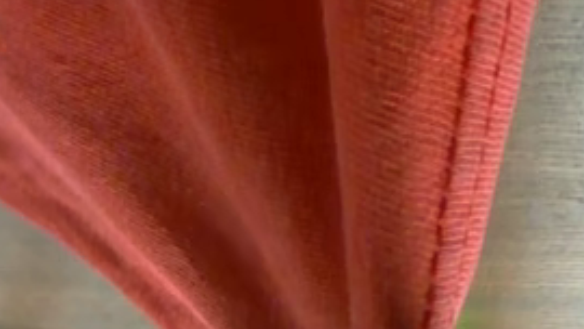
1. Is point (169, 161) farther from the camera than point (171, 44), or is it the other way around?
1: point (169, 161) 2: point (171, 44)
1
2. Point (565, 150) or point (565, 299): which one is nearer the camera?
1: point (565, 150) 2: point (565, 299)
1
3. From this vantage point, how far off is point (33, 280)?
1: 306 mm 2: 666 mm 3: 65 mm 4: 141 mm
1
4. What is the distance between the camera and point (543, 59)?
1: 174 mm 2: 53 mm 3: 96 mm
1
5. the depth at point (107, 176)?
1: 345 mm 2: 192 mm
2
